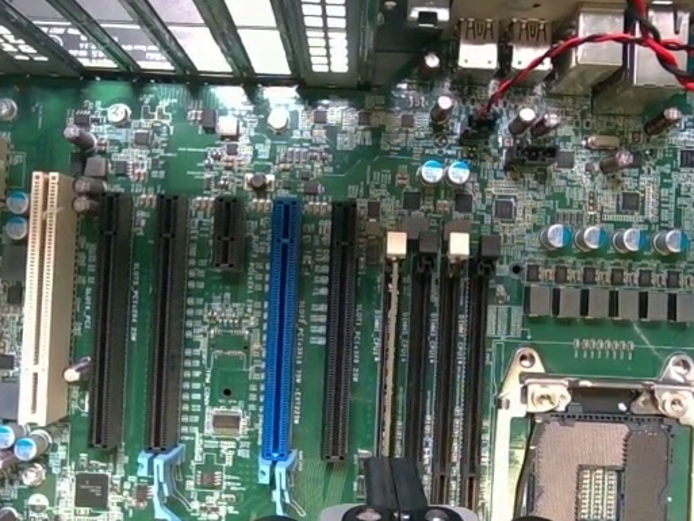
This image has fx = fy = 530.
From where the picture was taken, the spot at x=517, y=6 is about 16.9 cm away.
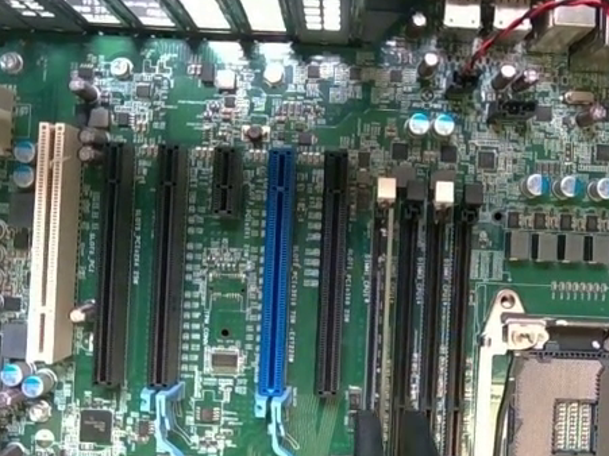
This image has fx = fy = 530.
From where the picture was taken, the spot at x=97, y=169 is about 20.8 cm away.
